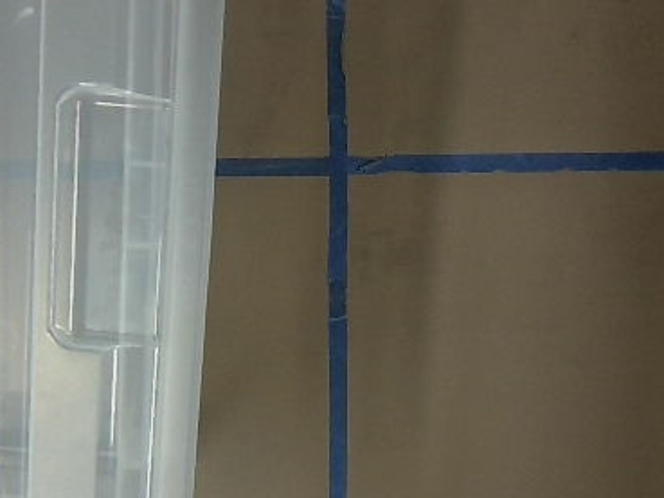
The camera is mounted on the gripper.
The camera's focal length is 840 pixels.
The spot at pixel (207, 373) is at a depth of 47.0 cm.
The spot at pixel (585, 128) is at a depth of 46.3 cm.
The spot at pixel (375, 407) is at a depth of 47.5 cm.
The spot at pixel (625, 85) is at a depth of 46.2 cm.
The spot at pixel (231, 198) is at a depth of 46.0 cm.
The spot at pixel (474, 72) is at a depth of 45.8 cm.
